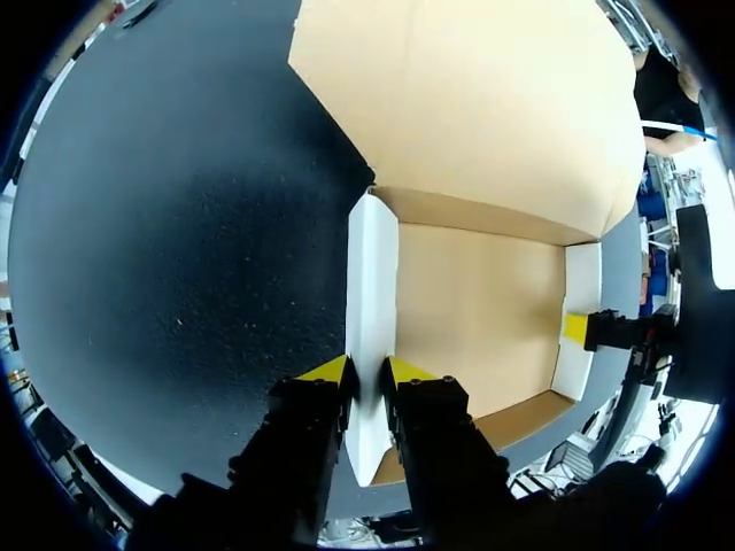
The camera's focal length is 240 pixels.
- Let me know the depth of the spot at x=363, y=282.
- 9.7 centimetres
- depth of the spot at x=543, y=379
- 15.8 centimetres
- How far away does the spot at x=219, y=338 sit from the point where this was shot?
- 10.6 centimetres
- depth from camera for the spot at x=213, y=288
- 10.5 centimetres
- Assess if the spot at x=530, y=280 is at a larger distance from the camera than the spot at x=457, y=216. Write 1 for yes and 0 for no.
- 1
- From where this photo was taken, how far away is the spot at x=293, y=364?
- 11.5 centimetres
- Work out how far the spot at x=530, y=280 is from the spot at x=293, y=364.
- 16.6 centimetres
